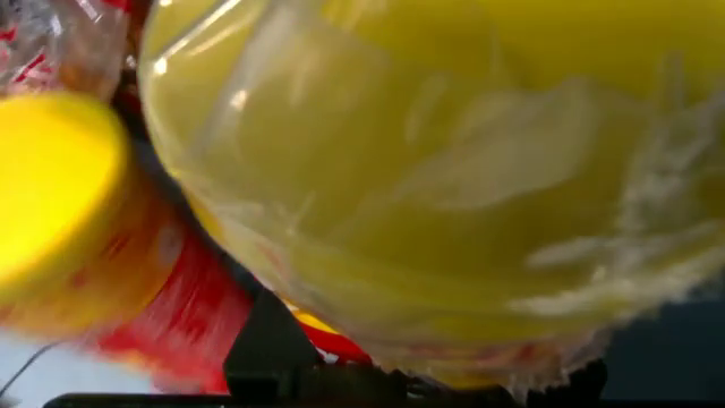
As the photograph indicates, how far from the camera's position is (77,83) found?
12.84 inches

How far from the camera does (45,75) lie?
31.5cm

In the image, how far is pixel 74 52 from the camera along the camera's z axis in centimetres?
31.1

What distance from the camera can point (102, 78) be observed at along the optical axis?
0.334 metres
